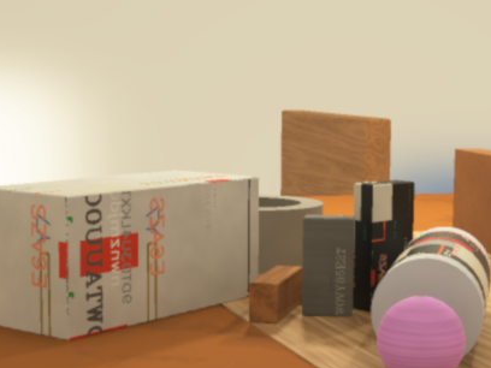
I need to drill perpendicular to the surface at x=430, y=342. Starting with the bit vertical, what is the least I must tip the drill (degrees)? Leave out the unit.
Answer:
79
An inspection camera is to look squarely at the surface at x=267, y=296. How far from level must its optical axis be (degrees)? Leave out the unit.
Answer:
0
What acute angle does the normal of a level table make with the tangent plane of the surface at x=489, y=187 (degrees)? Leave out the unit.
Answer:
0
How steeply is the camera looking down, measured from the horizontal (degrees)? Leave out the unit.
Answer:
5
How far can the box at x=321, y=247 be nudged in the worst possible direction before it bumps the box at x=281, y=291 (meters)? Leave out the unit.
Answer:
0.006
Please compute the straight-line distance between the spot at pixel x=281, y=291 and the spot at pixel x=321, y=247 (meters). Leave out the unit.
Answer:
0.038
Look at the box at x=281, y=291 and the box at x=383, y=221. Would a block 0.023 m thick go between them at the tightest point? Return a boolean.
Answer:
true
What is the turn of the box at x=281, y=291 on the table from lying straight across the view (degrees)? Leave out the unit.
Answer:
74
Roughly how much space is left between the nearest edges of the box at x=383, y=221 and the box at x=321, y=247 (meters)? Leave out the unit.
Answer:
0.007
